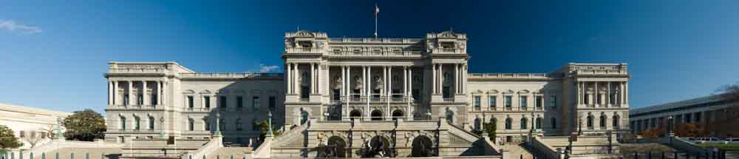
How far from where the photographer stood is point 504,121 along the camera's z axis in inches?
2795

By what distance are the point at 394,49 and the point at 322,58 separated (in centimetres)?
952

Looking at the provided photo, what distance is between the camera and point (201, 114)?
7062 cm

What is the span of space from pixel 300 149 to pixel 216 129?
25.7 m

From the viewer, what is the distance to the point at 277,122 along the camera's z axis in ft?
226

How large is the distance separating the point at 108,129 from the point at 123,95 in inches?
183

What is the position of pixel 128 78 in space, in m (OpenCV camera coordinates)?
(-30.31, -0.09, 67.44)

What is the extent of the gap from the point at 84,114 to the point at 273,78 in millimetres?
25890

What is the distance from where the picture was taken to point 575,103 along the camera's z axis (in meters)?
69.6

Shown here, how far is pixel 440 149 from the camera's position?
4850 cm

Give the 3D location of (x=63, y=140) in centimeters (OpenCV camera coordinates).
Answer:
(-3117, 617, 5447)

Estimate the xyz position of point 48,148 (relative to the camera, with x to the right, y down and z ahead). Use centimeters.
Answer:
(-3152, 675, 5253)

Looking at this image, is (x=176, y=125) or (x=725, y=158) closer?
(x=725, y=158)

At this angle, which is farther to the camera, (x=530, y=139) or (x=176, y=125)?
(x=176, y=125)

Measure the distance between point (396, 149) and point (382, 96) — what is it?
17.1m

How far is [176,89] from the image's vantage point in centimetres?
6956

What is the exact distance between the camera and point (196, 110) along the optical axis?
70.6 meters

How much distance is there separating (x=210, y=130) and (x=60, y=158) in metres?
22.1

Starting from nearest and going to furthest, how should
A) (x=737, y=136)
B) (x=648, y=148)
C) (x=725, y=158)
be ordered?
(x=725, y=158)
(x=648, y=148)
(x=737, y=136)

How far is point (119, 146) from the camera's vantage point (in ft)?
198

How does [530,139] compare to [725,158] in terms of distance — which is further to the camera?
[530,139]

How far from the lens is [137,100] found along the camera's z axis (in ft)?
225

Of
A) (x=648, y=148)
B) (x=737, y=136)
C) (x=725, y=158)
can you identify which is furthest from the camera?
(x=737, y=136)
